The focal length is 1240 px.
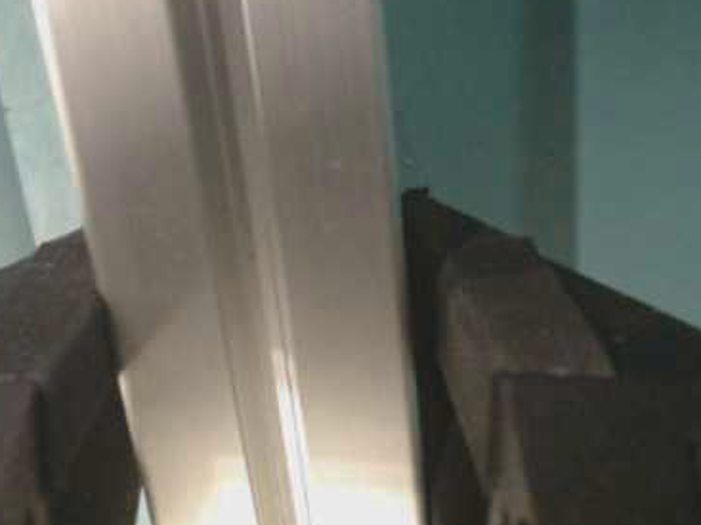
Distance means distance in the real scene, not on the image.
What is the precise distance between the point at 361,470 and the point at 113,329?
0.03 m

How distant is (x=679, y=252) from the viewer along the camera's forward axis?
0.21 metres

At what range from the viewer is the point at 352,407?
12.3cm

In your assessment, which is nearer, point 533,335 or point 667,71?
point 533,335

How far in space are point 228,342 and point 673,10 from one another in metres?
0.11

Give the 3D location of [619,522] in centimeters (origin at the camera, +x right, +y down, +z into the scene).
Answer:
(1.6, 1.6, 7.8)

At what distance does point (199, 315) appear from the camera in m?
0.12

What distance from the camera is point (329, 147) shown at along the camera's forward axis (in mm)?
112

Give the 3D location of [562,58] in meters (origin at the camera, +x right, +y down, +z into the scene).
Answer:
(0.034, -0.032, 0.199)

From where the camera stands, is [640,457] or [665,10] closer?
[640,457]

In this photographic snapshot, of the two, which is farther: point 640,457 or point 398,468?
point 398,468

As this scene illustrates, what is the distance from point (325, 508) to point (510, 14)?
97mm

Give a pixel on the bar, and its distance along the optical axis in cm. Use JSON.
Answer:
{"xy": [212, 151], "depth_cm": 11.3}

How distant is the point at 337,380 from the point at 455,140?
3.58 inches

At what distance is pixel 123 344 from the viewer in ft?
0.39

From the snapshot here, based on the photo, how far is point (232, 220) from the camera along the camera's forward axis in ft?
0.39

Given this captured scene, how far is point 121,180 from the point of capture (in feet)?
0.37

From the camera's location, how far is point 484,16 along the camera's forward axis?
0.642ft
